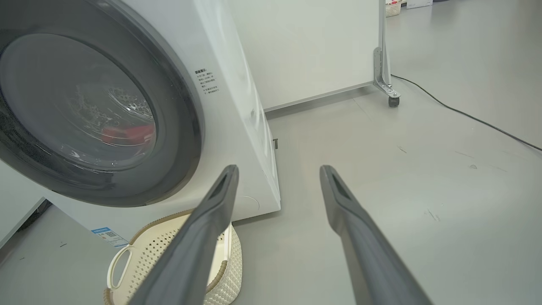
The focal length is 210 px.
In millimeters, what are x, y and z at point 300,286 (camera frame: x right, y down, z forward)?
(66, 269, 465)

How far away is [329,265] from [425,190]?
0.341m

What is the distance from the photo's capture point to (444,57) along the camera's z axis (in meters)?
1.131

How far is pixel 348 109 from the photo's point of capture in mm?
1006

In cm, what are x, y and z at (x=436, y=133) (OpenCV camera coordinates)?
(58.2, -12.2, 70.7)

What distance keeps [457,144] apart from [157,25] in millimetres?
860

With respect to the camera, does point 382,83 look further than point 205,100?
Yes

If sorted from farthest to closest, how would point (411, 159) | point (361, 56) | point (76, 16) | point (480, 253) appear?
point (361, 56) > point (411, 159) > point (480, 253) > point (76, 16)

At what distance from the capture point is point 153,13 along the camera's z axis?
1.029ft

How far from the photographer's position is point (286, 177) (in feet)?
2.503

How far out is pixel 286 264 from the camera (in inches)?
20.25

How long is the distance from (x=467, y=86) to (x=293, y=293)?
111.1cm

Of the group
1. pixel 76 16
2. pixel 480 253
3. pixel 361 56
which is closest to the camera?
pixel 76 16

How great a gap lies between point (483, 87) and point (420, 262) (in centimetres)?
89.1

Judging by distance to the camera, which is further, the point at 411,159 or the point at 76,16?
the point at 411,159

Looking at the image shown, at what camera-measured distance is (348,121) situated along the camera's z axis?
36.42 inches

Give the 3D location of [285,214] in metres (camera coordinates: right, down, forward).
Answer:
(0.045, 0.143, 0.634)

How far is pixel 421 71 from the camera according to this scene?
109.0 centimetres

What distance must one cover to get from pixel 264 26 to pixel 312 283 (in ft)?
3.075

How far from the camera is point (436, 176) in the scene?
57.9 cm

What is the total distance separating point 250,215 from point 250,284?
18.5cm

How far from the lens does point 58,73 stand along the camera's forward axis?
37.8 cm

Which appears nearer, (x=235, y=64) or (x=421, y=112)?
(x=235, y=64)
